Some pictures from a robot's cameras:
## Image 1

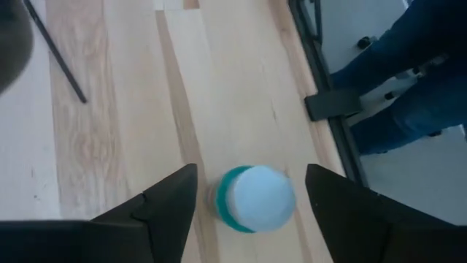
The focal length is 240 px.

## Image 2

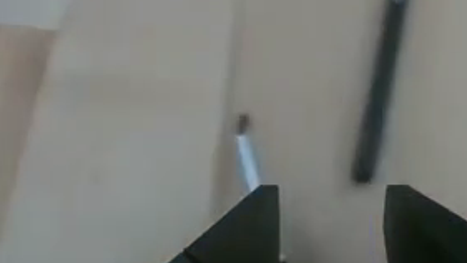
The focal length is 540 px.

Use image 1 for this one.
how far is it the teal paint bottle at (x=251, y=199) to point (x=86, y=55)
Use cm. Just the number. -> 19.1
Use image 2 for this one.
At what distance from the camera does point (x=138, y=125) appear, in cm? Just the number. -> 12.9
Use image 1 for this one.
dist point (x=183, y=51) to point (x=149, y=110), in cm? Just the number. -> 6.6
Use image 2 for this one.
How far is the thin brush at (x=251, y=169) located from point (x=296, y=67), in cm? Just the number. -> 2.9
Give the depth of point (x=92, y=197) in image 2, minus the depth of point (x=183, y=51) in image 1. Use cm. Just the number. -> -9.7
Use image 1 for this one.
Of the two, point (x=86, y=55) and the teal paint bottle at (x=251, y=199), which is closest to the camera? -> teal paint bottle at (x=251, y=199)
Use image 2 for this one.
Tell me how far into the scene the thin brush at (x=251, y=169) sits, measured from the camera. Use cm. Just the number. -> 12.5
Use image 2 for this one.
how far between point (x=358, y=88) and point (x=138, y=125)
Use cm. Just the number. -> 5.4
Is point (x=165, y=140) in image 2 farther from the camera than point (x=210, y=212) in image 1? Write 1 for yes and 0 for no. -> 0
